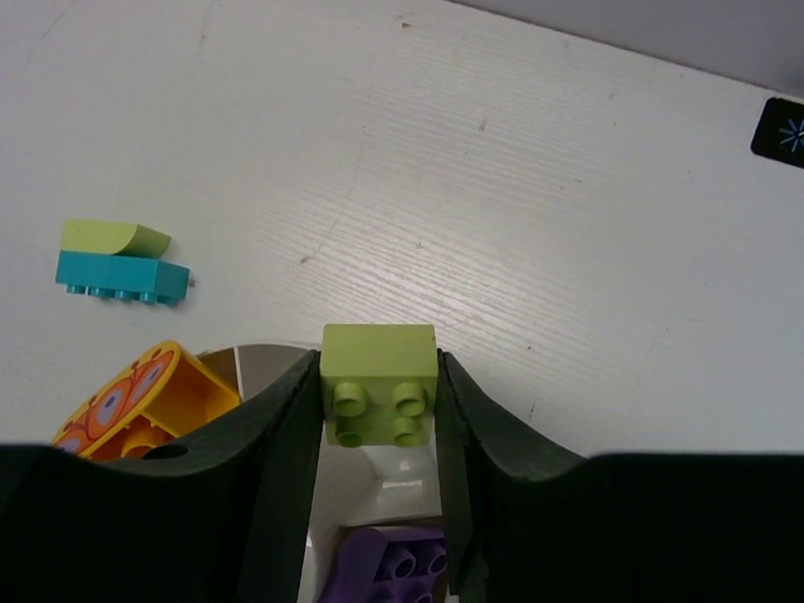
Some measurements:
what's the real distance the green brick at [378, 367] to the yellow-green brick at [104, 238]
A rough figure will do. Answer: A string stretched from the green brick at [378, 367] to the yellow-green brick at [104, 238] would measure 228mm.
From this photo, how wide is the yellow-green brick at [104, 238]? A rough figure will do. Answer: The breadth of the yellow-green brick at [104, 238] is about 18mm.
Given the yellow-green brick at [104, 238] and the green brick at [378, 367], return the one closer to the camera. Answer: Between the yellow-green brick at [104, 238] and the green brick at [378, 367], the lens is nearest to the green brick.
